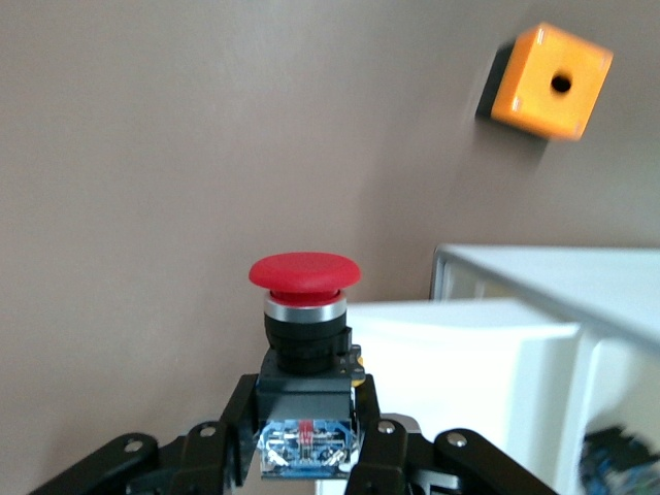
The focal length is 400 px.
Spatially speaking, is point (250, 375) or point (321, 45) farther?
point (321, 45)

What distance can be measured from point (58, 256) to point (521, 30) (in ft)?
1.650

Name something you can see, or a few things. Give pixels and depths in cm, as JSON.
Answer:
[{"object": "small orange block", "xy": [551, 79], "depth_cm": 34.6}, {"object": "red button", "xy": [303, 308], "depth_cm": 13.1}]

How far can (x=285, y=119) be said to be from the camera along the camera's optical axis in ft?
1.247

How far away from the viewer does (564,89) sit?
35.3cm

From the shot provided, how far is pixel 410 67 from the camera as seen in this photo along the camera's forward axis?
0.386 meters

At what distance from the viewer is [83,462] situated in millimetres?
102

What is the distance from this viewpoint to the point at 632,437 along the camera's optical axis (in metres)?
0.244

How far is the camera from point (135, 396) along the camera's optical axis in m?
0.421

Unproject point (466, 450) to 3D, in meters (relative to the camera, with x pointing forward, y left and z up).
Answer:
(0.103, -0.035, -0.052)

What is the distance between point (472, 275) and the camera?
1.219ft

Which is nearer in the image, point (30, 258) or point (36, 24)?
point (36, 24)

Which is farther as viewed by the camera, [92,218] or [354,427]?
[92,218]

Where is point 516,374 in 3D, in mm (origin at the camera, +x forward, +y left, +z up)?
(264, -122, -84)

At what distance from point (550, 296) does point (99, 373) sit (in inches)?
16.71

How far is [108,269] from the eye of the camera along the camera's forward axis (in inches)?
15.23

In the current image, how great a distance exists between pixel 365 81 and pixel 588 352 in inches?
11.54

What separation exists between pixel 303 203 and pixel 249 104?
106 millimetres
